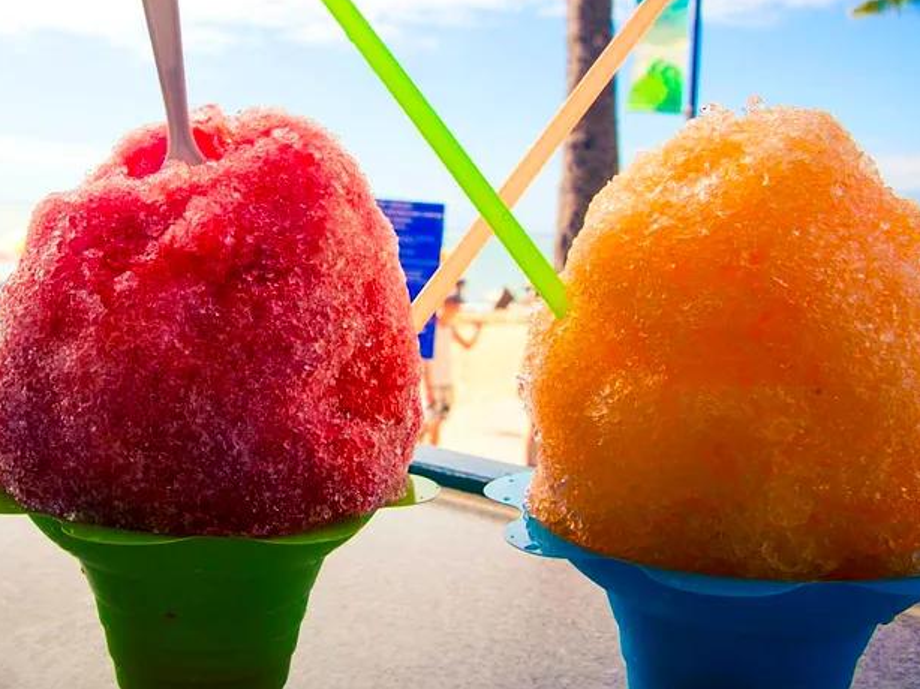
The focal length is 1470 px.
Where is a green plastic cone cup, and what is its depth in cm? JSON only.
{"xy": [200, 623], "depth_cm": 36.4}
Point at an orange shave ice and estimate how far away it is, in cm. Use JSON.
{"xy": [758, 364], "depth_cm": 33.7}
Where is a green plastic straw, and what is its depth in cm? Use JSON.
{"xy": [427, 123], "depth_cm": 36.0}
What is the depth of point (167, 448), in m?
0.35
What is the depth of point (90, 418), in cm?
35.3
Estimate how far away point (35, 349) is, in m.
0.37
